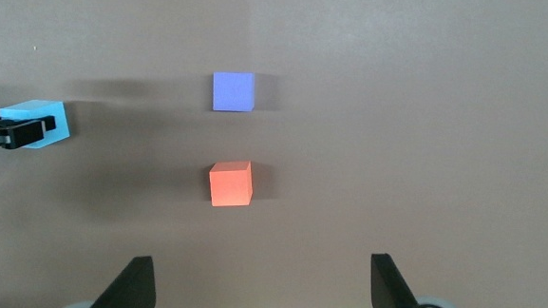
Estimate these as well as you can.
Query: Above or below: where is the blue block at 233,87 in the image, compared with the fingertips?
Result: above
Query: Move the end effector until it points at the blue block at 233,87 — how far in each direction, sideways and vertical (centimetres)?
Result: left: 7.0; up: 7.2
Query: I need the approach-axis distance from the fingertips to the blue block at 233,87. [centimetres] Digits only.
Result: 42.6
